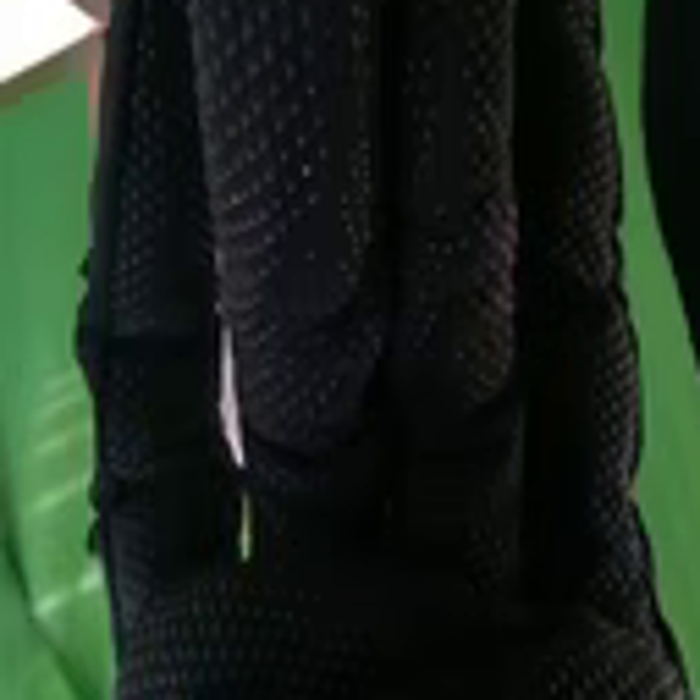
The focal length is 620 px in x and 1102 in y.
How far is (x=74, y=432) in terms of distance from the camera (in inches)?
49.25

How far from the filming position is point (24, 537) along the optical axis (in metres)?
1.259

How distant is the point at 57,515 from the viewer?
1.263 m

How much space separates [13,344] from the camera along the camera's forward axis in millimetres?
1227

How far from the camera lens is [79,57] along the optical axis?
32.1cm

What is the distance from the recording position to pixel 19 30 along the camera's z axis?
9.94 inches

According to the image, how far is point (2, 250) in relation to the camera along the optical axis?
1.208 m

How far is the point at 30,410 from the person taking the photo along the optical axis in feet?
4.069
